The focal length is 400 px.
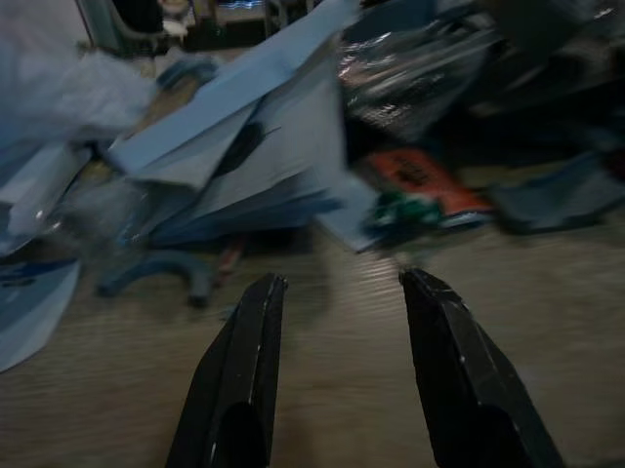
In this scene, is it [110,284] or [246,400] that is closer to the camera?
[246,400]

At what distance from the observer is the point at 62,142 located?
28.0 cm

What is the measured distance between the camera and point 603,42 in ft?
0.979

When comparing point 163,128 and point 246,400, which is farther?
point 163,128

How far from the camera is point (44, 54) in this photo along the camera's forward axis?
27.1 centimetres

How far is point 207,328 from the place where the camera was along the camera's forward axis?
0.660 feet

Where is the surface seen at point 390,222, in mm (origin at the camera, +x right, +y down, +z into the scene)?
(46, -6, 245)

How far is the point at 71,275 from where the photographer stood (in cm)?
23.4

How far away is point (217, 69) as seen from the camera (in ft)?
1.066

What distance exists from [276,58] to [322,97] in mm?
43

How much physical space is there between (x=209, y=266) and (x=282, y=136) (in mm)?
90

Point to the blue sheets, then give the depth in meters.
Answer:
(243, 136), 0.262 meters

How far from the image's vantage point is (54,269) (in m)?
0.237

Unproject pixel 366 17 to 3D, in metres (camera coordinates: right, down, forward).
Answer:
(0.046, -0.191, 0.356)

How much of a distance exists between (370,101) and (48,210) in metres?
0.228

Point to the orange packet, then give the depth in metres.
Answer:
[419,180], 0.284 metres

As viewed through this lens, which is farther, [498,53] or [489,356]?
[498,53]

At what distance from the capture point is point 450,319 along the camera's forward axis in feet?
0.272

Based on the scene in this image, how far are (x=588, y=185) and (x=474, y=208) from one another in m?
0.080
